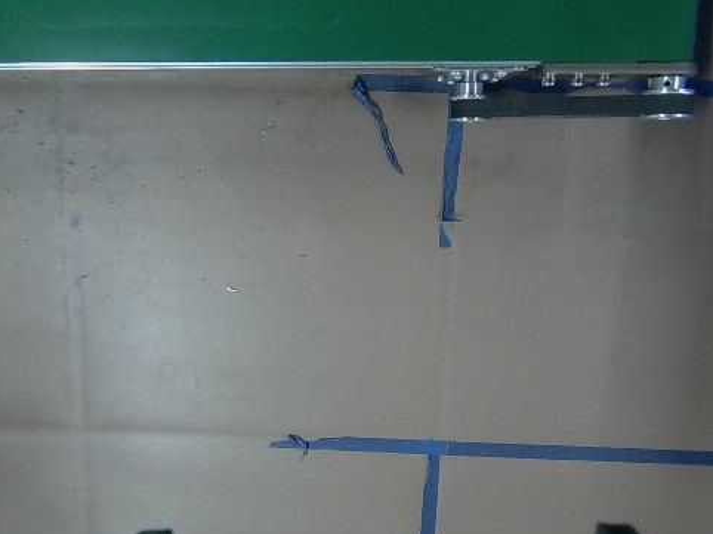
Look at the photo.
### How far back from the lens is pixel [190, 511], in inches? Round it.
Approximately 19 inches.

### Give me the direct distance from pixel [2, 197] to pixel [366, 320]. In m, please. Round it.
Just about 0.25 metres.

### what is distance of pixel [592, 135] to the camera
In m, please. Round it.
About 0.44 metres from the camera.

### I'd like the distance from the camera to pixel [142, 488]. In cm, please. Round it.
Looks like 48 centimetres.

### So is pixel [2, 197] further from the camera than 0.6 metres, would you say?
No.

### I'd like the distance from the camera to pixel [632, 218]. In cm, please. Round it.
Roughly 45 centimetres.

